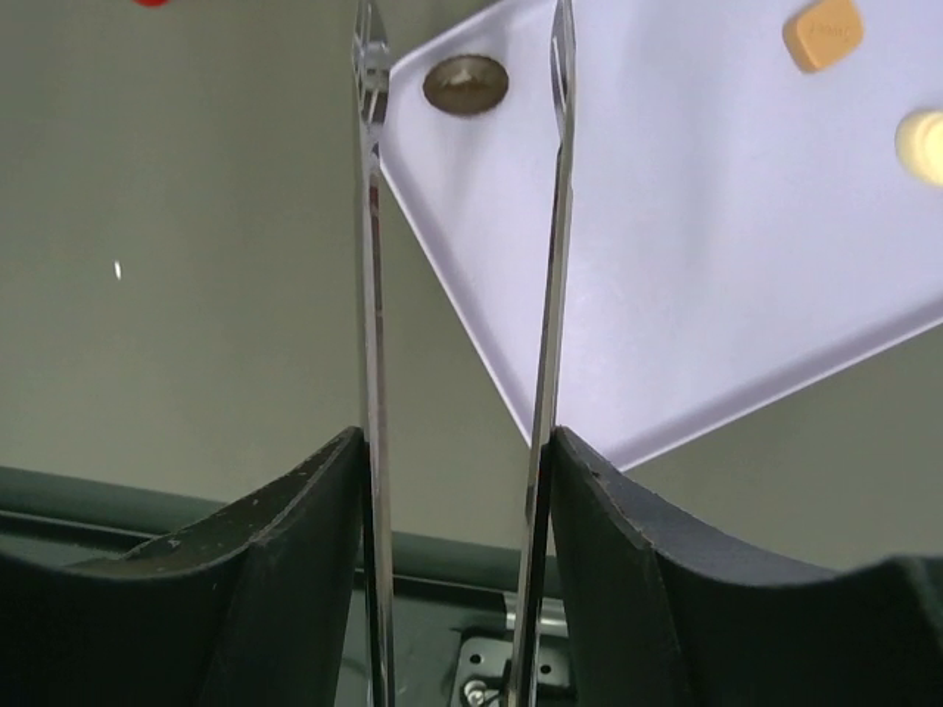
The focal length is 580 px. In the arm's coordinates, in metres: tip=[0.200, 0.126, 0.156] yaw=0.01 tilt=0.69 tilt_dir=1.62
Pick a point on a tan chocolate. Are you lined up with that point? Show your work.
Tan chocolate: pixel (822, 33)
Where the gripper would land, going straight down: (467, 344)
Offset right in the image ≈ 0.151 m
Offset up in the image ≈ 0.141 m
Image right, in the arm's axes = (cos(yaw), sin(yaw)) = (cos(0.01), sin(0.01)) = (1.000, 0.010)
Image up, in the arm's axes = (-sin(yaw), cos(yaw)) = (-0.010, 1.000)
Move = offset right × image right + offset up × image up = 0.151 × (1.000, 0.010) + 0.141 × (-0.010, 1.000) = (0.150, 0.143) m
New position = tip + move = (0.200, 0.126) + (0.150, 0.143) = (0.350, 0.269) m
Length of the move = √(0.150² + 0.143²) = 0.207 m
Lined up (within 0.02 m)? 0.207 ≥ 0.02, so no
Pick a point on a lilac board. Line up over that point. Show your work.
Lilac board: pixel (707, 236)
Where the gripper would land, going straight down: (467, 344)
Offset right in the image ≈ 0.115 m
Offset up in the image ≈ 0.055 m
Image right, in the arm's axes = (cos(yaw), sin(yaw)) = (cos(0.01), sin(0.01)) = (1.000, 0.010)
Image up, in the arm's axes = (-sin(yaw), cos(yaw)) = (-0.010, 1.000)
Move = offset right × image right + offset up × image up = 0.115 × (1.000, 0.010) + 0.055 × (-0.010, 1.000) = (0.114, 0.056) m
New position = tip + move = (0.200, 0.126) + (0.114, 0.056) = (0.314, 0.182) m
Length of the move = √(0.114² + 0.056²) = 0.127 m
Lined up before moving (within 0.02 m)? 0.127 ≥ 0.02, so no
